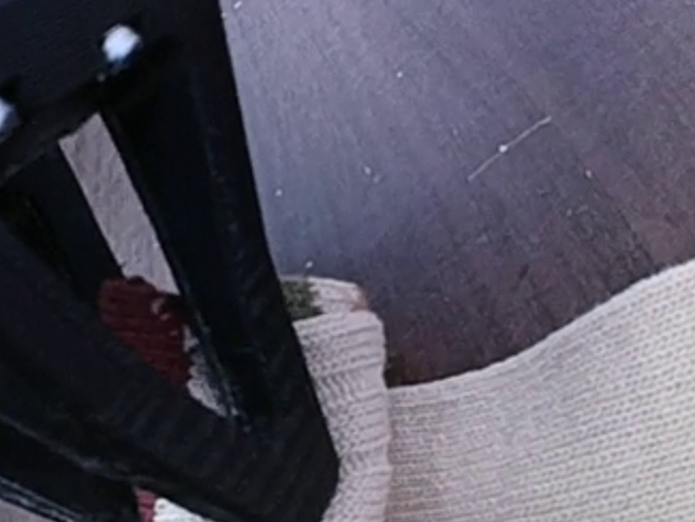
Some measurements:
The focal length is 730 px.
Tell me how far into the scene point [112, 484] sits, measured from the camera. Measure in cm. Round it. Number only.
9
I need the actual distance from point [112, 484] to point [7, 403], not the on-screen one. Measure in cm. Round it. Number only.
4
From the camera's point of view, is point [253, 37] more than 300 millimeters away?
No.
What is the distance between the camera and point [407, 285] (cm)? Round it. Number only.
12
